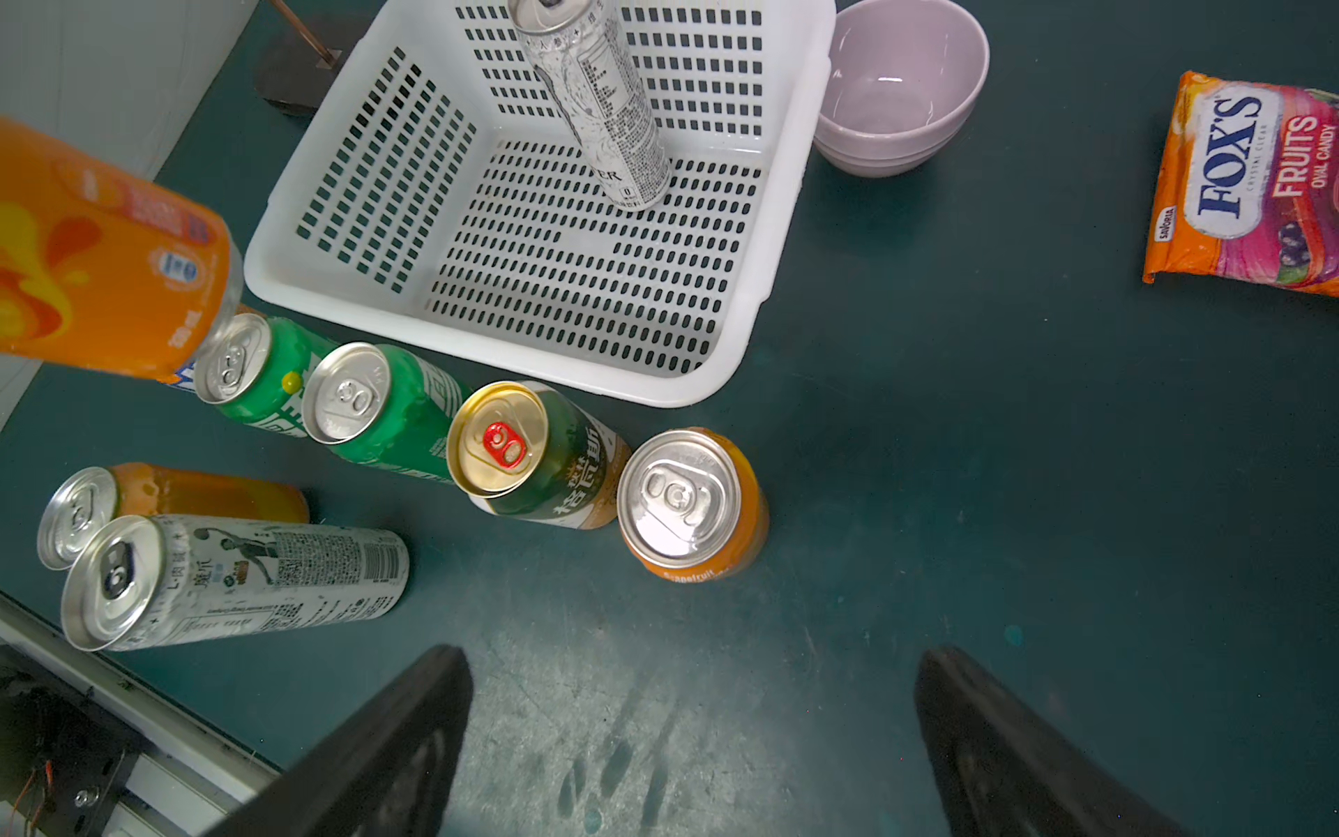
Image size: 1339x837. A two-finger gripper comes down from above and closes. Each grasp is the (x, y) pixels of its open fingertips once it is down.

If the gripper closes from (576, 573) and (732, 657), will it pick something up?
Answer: No

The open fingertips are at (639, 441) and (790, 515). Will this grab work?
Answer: Yes

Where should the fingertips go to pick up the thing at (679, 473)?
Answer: [[644, 589], [743, 430]]

